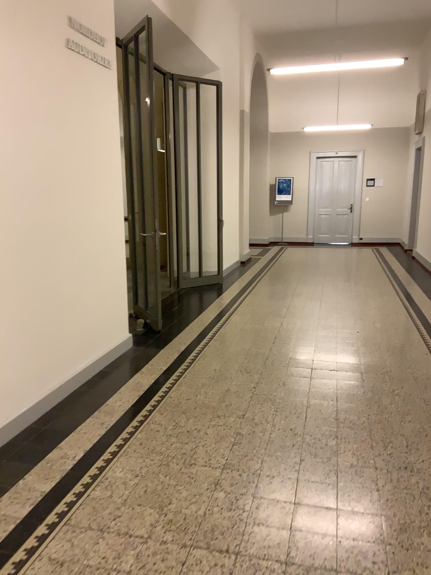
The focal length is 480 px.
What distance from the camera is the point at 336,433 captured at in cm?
295

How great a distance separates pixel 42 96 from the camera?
3.14m

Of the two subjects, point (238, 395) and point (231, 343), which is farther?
point (231, 343)

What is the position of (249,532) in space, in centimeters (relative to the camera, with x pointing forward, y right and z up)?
(211, 15, -110)

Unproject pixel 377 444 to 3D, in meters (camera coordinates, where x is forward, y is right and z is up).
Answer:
(2.82, 0.96, -0.96)

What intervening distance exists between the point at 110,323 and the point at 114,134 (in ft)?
5.51

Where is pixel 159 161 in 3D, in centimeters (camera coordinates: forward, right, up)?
(491, -56, 122)

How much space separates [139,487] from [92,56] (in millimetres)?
3155

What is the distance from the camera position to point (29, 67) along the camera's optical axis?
9.81 feet

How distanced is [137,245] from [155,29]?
2076 mm

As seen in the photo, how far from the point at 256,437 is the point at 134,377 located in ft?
4.28

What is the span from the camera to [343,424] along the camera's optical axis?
306cm

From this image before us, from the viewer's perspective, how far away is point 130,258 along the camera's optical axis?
15.0ft

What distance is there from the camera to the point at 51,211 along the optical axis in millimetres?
3293

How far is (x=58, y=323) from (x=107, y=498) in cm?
145

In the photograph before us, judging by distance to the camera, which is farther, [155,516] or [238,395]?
[238,395]

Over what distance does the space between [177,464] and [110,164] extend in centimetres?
265

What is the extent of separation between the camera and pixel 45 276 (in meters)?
3.24

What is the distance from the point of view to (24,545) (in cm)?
203

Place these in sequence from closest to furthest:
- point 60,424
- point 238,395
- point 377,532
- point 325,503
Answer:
point 377,532 < point 325,503 < point 60,424 < point 238,395

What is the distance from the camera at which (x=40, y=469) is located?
8.44 feet

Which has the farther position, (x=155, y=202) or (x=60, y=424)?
(x=155, y=202)

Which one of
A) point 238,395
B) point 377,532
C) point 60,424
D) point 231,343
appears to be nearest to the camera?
point 377,532
